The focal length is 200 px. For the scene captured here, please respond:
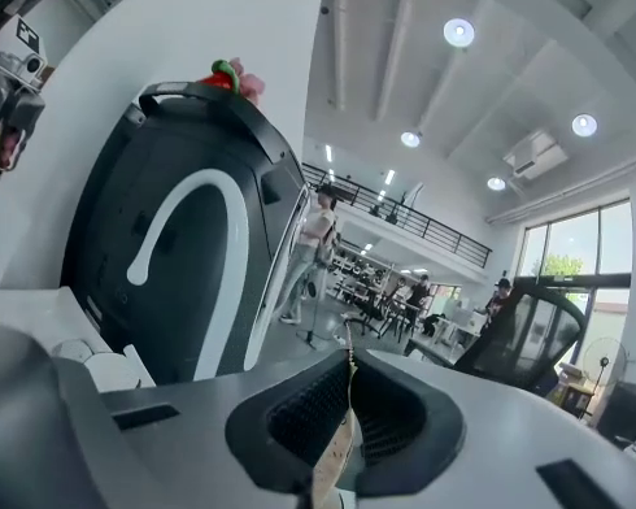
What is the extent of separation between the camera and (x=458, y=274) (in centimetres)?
536.6

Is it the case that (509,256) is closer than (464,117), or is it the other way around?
(464,117)

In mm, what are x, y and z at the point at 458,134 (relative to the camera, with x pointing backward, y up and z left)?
(-4286, 3589, -3996)

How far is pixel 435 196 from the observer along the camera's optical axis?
5577 millimetres

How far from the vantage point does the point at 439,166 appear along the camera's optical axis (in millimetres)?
5468

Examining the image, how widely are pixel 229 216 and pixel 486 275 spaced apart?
7258 millimetres

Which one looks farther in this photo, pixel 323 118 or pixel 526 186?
pixel 323 118

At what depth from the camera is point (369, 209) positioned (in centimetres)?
629.9

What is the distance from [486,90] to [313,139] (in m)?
5.423

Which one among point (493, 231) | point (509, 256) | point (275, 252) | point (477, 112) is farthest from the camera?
point (493, 231)

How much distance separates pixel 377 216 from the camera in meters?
6.145

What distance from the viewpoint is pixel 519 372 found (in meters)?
0.416

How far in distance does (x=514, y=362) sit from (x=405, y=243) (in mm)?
5565

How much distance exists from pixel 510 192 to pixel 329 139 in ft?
21.410

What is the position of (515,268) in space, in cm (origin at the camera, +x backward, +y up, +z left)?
(-399.7, -41.9, -572.2)

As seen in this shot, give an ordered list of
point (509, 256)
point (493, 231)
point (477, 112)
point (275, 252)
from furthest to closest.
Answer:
point (493, 231) → point (509, 256) → point (477, 112) → point (275, 252)

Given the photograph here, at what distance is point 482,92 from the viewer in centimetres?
282.3

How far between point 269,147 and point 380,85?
6.456m

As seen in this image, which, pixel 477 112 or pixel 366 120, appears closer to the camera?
pixel 477 112

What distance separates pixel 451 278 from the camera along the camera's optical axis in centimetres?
597.3

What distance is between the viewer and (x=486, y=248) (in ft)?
17.086

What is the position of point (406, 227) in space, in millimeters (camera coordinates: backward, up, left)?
(-5830, 866, -2835)

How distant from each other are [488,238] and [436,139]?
12.595ft
